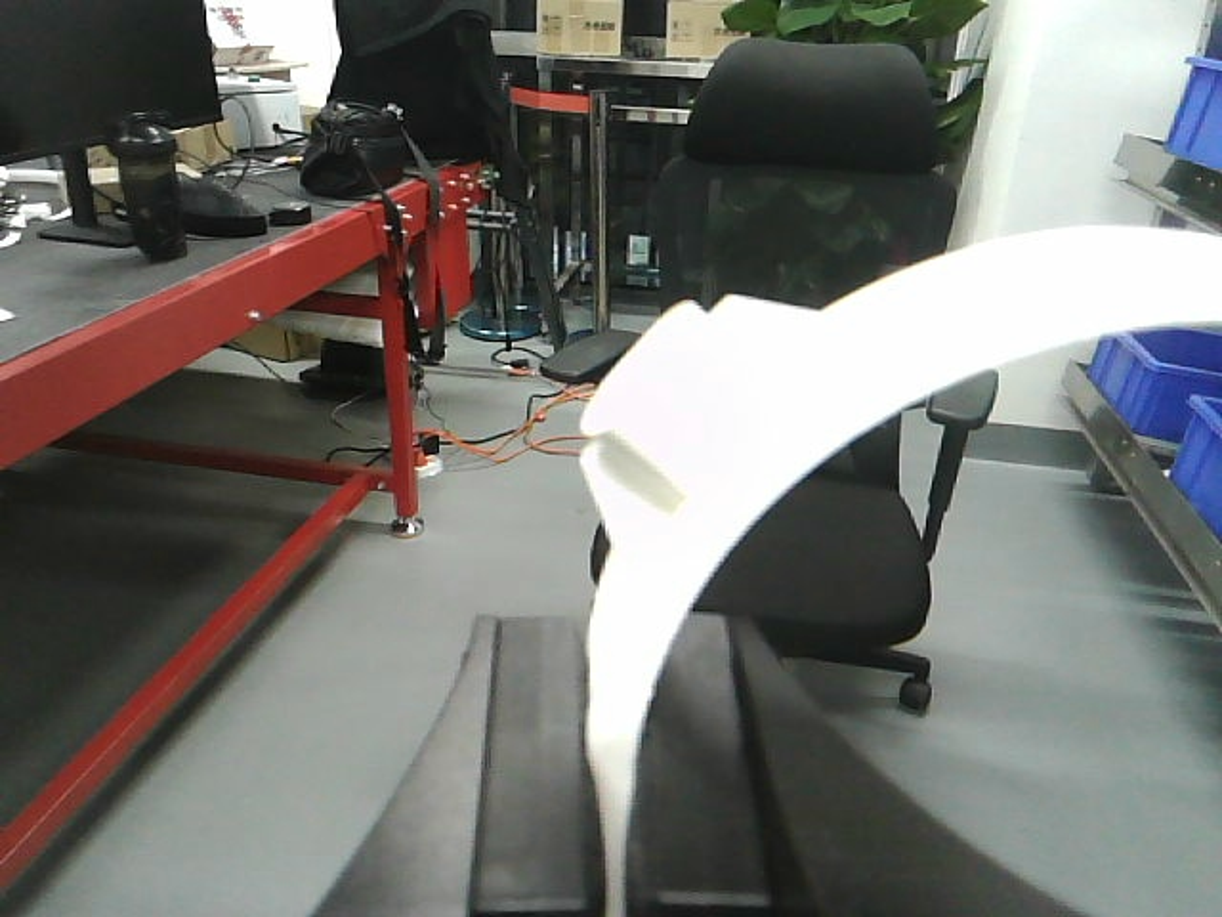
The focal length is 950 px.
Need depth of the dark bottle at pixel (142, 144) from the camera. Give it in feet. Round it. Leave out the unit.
4
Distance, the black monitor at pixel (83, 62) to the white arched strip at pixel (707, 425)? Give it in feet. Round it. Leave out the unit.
6
